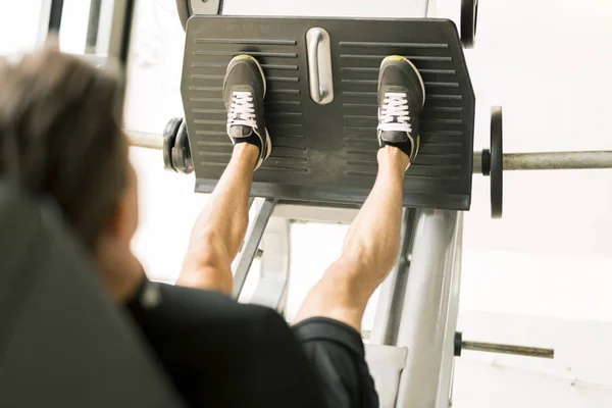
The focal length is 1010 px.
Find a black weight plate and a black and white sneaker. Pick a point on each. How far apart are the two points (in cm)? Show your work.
Black weight plate: pixel (497, 162), depth ≈ 252.6 cm
Black and white sneaker: pixel (247, 104), depth ≈ 256.0 cm
Gap across the image ≈ 64.4 cm
Depth gap = 256.0 - 252.6 = 3.4 cm
Straight-line distance = √(gap across the image² + depth gap²) = √(64.4² + 3.4²) = 64.5 cm
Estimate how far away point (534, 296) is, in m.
3.387
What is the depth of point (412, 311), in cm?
239.5
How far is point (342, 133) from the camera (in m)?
2.617
